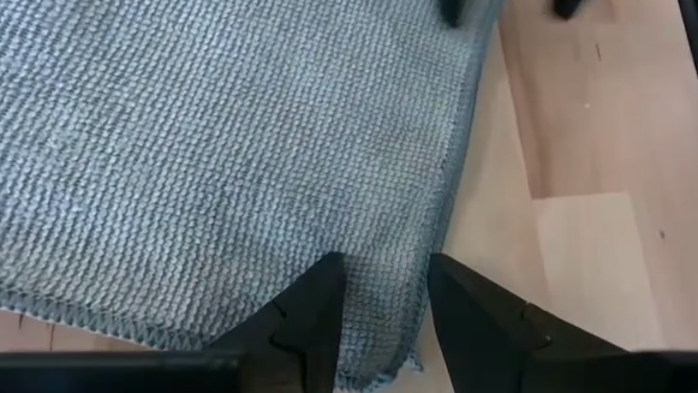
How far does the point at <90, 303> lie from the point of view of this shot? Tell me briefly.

It's 9.1 centimetres away.

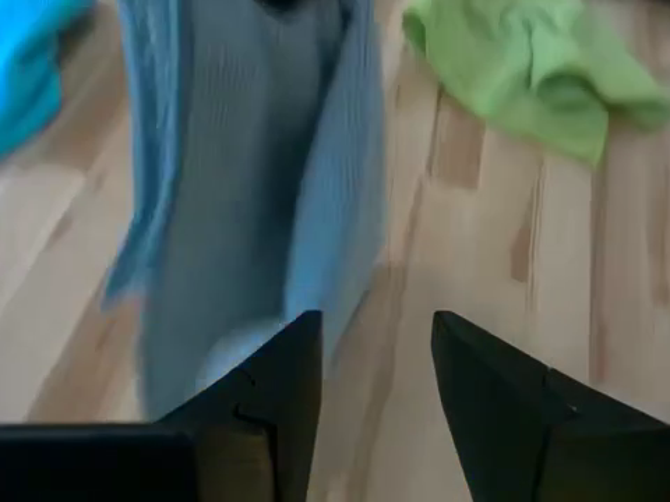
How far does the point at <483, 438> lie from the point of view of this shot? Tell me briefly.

It's 7.7 centimetres away.

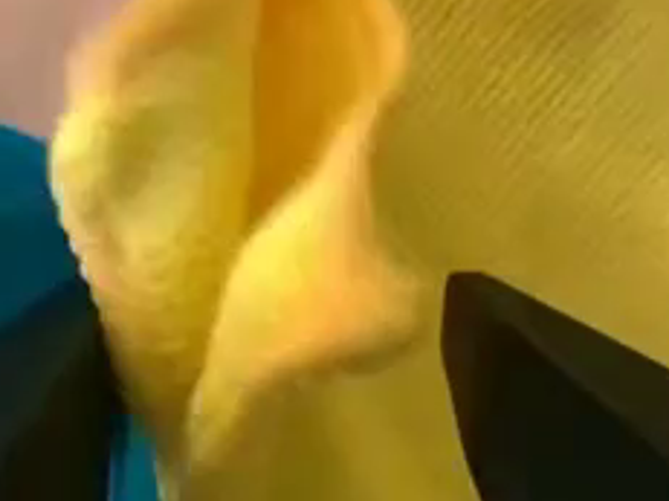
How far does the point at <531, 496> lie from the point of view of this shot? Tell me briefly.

It's 9.0 centimetres away.

